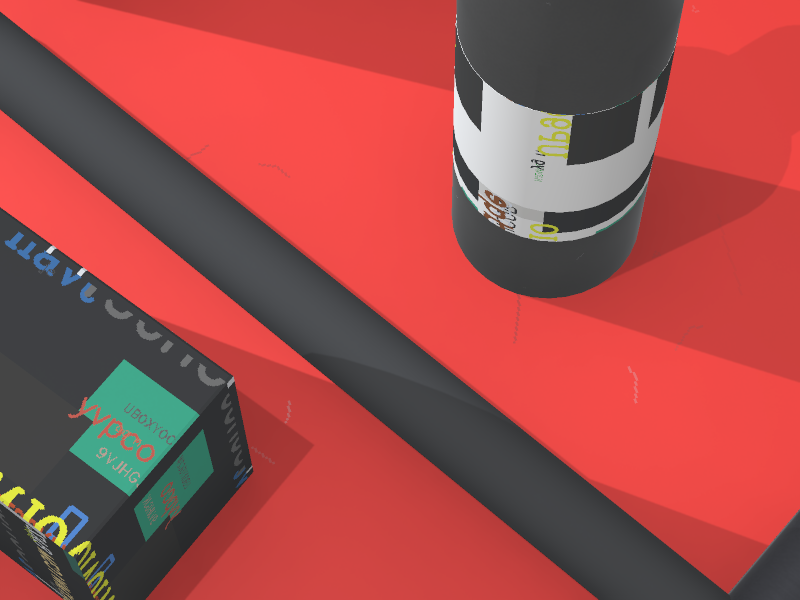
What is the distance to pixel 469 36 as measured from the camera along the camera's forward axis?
1.857 feet

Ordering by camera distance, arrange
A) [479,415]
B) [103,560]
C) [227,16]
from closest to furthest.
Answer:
[103,560]
[479,415]
[227,16]

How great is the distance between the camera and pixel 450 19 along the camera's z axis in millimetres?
718

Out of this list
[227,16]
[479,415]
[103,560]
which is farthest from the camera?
[227,16]

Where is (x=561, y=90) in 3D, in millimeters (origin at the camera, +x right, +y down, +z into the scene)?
(42, -54, 559)

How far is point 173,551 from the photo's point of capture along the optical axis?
0.629m

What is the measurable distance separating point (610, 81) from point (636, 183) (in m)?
0.075

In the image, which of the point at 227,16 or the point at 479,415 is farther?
the point at 227,16

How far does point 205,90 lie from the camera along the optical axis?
0.707 m

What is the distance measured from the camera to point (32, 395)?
22.84 inches

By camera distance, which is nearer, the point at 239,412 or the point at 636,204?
the point at 239,412

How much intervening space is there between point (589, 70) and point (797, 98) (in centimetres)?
17.4

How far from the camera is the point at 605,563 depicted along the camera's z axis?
2.011 ft

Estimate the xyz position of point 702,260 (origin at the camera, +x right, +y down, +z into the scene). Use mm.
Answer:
(95, -12, 679)

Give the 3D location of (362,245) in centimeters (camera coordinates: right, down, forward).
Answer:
(-1.2, -1.7, 68.3)

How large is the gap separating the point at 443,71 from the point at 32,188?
0.139 metres

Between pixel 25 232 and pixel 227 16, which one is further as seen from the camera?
pixel 227 16

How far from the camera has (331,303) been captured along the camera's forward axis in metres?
0.646

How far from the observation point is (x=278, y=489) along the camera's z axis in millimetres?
649

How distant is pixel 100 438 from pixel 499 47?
14.8 centimetres

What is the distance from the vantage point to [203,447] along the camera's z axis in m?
0.597

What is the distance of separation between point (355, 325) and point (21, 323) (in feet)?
0.345

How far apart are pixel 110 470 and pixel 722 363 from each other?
201mm
